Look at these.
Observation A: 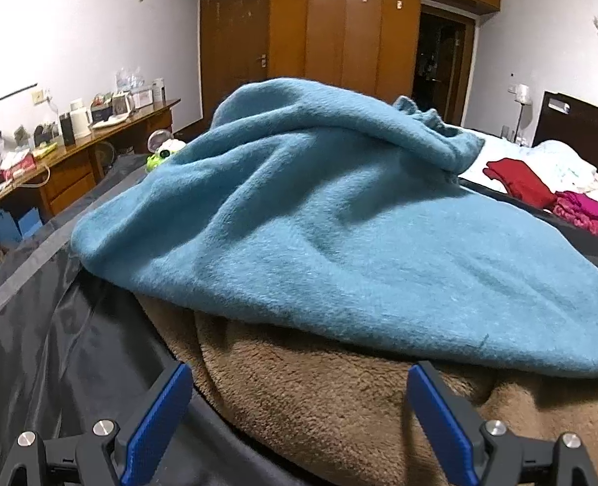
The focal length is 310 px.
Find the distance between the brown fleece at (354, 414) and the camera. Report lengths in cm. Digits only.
10.1
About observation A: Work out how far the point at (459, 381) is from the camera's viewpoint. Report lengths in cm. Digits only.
10.4
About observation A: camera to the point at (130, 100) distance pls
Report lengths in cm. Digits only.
183.2
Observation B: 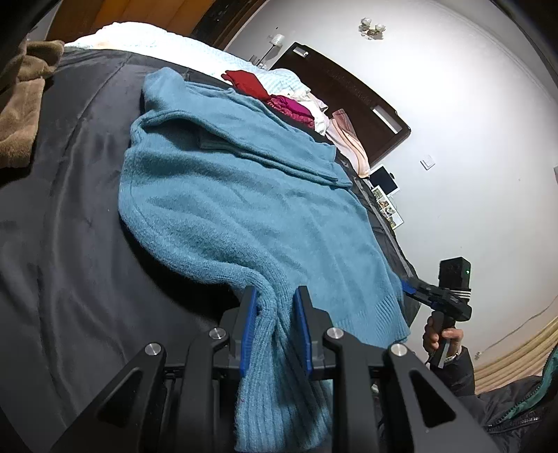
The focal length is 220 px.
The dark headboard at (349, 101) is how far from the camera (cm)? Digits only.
149.1
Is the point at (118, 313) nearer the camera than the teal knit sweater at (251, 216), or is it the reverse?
point at (118, 313)
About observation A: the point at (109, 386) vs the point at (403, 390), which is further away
point at (109, 386)
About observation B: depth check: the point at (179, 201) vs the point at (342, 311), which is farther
point at (342, 311)
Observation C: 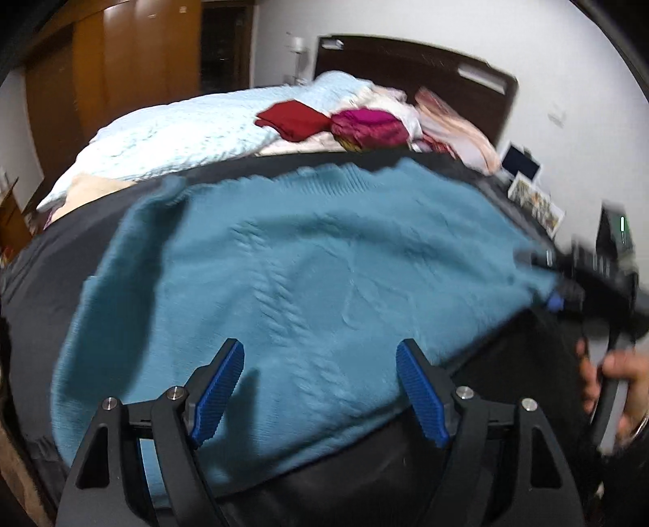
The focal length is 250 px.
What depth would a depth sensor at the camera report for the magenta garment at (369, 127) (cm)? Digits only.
81.3
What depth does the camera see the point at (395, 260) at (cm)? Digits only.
20.0
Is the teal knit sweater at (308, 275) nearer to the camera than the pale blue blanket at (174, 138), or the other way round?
teal knit sweater
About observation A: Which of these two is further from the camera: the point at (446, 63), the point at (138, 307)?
point at (446, 63)
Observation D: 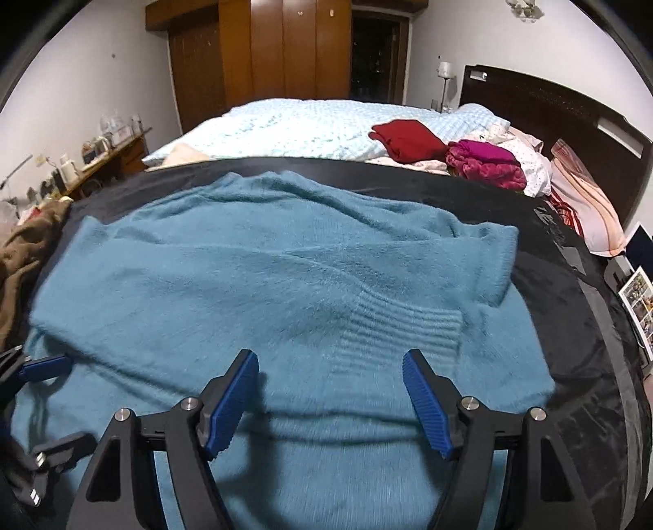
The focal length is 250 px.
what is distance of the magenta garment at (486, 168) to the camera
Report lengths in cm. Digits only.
61.5
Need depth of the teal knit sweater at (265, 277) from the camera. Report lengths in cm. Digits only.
14.5
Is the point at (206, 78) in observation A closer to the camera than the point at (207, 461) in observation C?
no
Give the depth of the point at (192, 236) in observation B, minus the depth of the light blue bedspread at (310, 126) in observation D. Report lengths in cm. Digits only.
-83.7
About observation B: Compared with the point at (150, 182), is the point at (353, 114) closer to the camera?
no
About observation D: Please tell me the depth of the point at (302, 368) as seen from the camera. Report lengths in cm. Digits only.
11.8
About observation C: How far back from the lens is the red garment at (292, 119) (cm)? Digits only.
85.8
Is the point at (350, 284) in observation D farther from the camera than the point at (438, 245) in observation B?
no
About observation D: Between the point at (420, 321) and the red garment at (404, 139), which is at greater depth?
red garment at (404, 139)
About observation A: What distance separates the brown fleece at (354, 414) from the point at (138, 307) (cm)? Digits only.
16.7
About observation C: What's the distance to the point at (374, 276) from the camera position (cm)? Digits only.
19.1
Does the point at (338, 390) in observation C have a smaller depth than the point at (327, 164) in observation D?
yes
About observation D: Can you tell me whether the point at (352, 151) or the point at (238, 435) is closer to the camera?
point at (238, 435)
